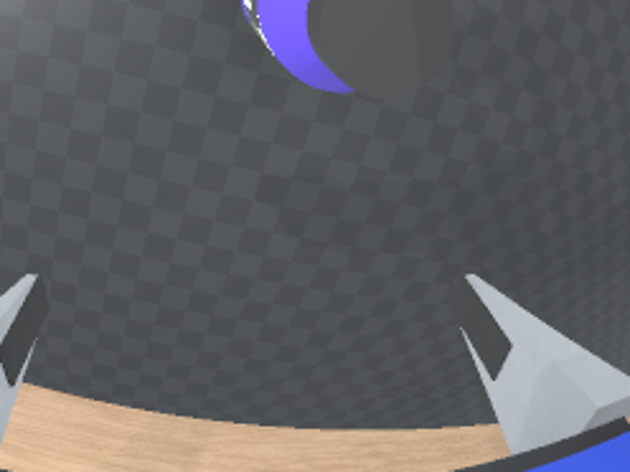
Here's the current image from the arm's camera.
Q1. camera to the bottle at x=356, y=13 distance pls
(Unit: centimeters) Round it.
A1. 8 cm

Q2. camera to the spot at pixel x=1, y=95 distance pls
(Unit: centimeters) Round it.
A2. 16 cm

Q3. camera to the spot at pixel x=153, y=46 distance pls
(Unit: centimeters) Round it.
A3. 17 cm

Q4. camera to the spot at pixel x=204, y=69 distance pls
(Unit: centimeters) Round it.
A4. 18 cm

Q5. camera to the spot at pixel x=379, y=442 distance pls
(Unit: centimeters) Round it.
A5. 65 cm

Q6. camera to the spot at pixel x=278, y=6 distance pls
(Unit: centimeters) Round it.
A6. 10 cm

